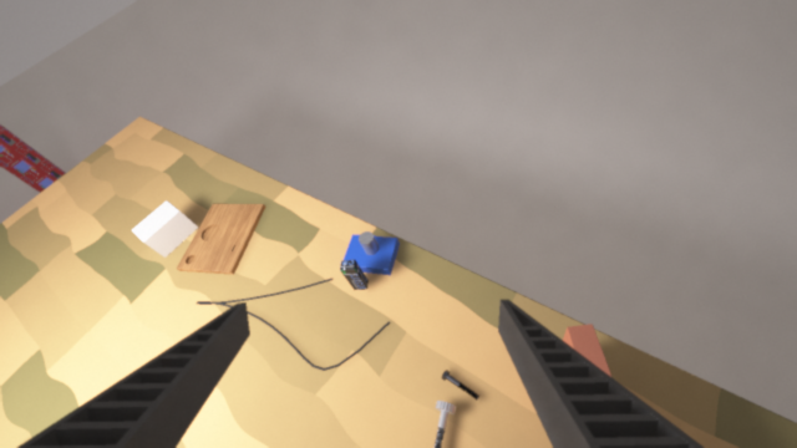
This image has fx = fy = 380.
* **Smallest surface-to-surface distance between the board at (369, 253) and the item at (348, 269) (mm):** 10 mm
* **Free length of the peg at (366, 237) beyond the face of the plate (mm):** 27 mm
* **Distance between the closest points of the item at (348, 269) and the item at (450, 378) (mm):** 139 mm
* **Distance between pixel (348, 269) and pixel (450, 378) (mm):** 161 mm
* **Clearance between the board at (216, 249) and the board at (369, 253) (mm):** 168 mm
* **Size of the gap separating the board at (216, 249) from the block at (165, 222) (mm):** 10 mm
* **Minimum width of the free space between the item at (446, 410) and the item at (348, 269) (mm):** 158 mm
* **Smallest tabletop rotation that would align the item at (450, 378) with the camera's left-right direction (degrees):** 37 degrees
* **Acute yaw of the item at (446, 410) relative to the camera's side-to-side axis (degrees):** 73 degrees
